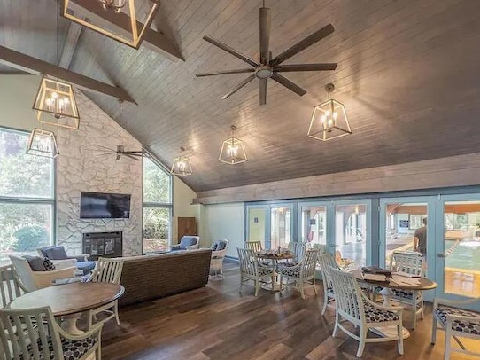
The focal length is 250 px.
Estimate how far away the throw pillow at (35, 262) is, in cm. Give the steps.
Endpoints: (23, 255), (45, 270)
True size ≈ 42.9 cm
Size in the image = √((45 - 23)² + (270 - 255)²) = 27 px
Distance = focal length · true size / size in the image = 250 · 42.9 / 27 = 397.2 cm
